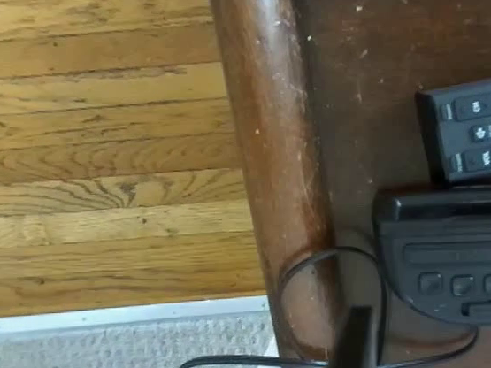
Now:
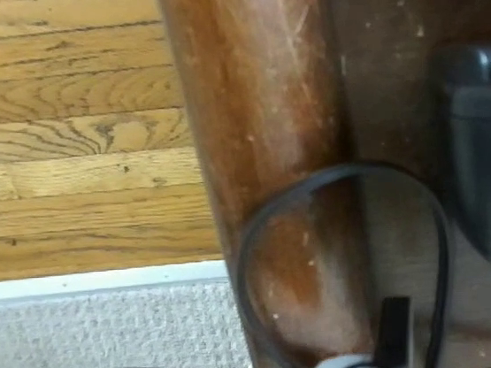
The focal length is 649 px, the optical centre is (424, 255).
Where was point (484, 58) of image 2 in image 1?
[399, 203]
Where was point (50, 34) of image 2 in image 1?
[87, 109]
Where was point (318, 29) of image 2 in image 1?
[318, 182]
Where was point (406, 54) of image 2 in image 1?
[363, 191]
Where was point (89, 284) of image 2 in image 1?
[106, 318]
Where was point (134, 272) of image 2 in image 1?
[145, 309]
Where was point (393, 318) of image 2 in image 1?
[352, 325]
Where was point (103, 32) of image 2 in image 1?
[132, 108]
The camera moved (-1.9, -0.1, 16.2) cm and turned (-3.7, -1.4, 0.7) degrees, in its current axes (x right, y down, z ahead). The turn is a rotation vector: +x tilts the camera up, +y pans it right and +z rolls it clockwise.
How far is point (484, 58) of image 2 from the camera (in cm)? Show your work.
Same point in image 1: (399, 203)
Lens distortion: small
With the camera's turn undone = (399, 203) rotated by (3.7, 1.4, -0.7) degrees = (414, 161)
Parallax in y = 161 − 58 = 103 px
Pixels from centre = 161 − 255 = -94 px
Depth = (focal length × move down − pixels from centre × move ahead) ÷ parallax = (649 × (-0.1) − (-94) × 16.2) ÷ 103 = (-64.9 − (-1522.8)) ÷ 103 = 1457.9 ÷ 103 = 14.2 cm
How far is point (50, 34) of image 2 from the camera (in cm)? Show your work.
Same point in image 1: (87, 109)
Lens distortion: small
With the camera's turn undone = (87, 109) rotated by (3.7, 1.4, -0.7) degrees = (100, 70)
Parallax in x = 100 − 50 = 50 px
Pixels from centre = 100 − 424 = -324 px
Depth = (focal length × move right − pixels from centre × move ahead) ÷ parallax = (649 × (-1.9) − (-324) × 16.2) ÷ 50 = (-1233.1 − (-5248.8)) ÷ 50 = 4015.7 ÷ 50 = 80.3 cm
